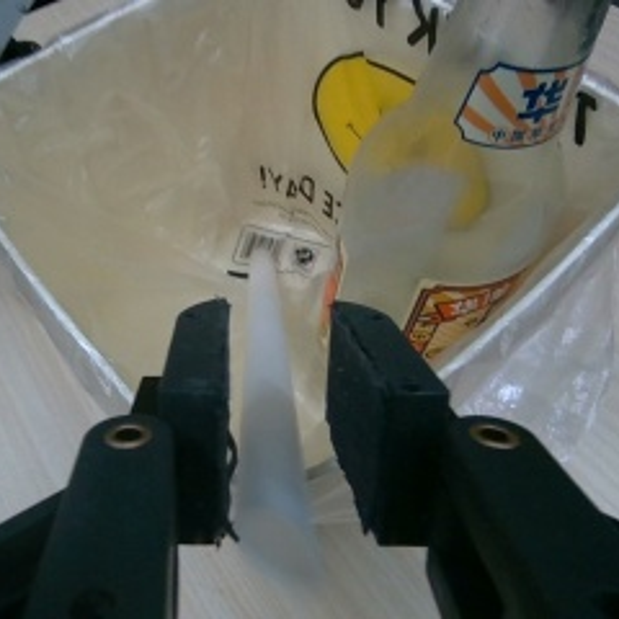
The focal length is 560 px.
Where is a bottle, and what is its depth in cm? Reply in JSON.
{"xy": [455, 181], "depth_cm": 14.3}
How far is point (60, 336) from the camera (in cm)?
12.8
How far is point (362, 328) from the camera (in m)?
0.093
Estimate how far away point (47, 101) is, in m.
0.188
